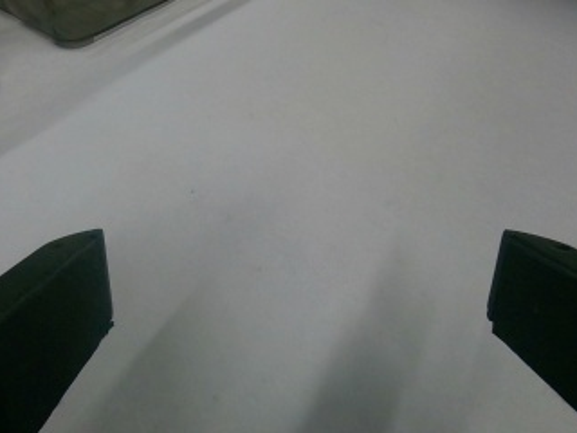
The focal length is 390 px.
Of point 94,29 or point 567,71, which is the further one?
point 567,71

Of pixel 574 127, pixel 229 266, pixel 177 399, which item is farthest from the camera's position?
pixel 574 127

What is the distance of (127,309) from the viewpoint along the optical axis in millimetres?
116

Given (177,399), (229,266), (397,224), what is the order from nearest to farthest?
(177,399) < (229,266) < (397,224)

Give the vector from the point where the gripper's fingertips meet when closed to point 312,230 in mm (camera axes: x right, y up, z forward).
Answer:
(7, 2, 33)

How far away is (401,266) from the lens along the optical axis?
0.14 metres

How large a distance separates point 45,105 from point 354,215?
0.445 ft

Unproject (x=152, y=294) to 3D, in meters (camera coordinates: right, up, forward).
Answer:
(-0.043, -0.025, 0.120)

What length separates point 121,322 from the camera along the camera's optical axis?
11.3 centimetres

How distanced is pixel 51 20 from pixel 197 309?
0.495 ft

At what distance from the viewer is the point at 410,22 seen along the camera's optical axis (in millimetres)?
258

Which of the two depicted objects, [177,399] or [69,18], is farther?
[69,18]

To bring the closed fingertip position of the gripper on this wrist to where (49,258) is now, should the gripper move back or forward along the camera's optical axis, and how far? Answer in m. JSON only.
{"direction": "back", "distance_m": 0.046}

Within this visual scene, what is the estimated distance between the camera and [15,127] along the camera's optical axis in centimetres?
14.8

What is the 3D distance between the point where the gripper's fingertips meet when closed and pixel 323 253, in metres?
0.03

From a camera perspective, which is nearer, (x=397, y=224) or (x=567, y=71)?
(x=397, y=224)

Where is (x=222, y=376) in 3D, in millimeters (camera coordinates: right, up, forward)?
(-19, -46, 111)

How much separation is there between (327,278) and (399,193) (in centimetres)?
5.4

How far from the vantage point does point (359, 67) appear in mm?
217

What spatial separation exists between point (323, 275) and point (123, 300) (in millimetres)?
66

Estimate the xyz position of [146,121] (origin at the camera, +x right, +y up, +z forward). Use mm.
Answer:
(-60, 40, 163)

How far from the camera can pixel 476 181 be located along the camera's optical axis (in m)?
0.18

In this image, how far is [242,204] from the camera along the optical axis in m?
0.15

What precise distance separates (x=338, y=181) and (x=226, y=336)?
7.9 cm

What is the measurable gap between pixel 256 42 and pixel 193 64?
0.136 feet

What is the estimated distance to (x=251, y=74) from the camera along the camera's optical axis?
0.640 ft

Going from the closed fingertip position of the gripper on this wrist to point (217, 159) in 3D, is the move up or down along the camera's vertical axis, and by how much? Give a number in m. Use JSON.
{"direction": "up", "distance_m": 0.031}
